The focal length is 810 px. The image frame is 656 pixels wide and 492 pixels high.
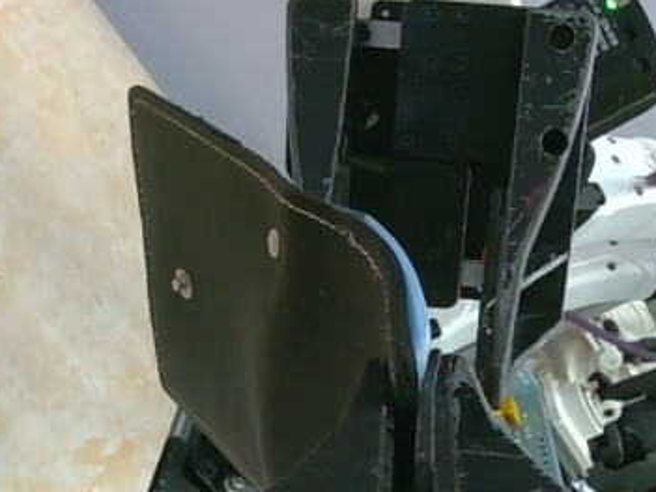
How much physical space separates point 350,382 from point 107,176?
47.2cm

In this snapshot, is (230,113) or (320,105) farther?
(230,113)

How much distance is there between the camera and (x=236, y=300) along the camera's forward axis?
0.191 meters

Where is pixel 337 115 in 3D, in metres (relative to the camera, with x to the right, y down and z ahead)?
(0.004, -0.039, 0.245)

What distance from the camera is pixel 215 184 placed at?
0.627 feet

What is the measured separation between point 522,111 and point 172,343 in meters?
0.120

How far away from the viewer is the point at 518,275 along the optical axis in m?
0.217

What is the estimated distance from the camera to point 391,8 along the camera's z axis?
267 mm

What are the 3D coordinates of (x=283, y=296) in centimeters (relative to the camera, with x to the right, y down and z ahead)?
(-0.9, 1.1, 17.5)

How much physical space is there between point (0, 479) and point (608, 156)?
0.344 meters

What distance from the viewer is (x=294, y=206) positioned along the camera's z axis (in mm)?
167

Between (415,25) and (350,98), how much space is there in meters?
0.031

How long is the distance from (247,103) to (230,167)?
636 mm

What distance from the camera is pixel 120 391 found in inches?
19.40

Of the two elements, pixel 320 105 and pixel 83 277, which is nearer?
pixel 320 105

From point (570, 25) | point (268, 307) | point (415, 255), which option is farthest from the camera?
point (415, 255)

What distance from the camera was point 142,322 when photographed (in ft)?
1.801

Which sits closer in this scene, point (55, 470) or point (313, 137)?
point (313, 137)

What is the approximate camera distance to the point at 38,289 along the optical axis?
476 millimetres

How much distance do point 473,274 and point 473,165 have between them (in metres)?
0.038

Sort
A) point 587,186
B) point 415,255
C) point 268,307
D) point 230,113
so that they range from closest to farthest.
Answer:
point 268,307 → point 415,255 → point 587,186 → point 230,113

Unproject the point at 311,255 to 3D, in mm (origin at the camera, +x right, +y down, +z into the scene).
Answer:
(-3, 2, 164)

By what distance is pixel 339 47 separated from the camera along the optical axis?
0.817 feet
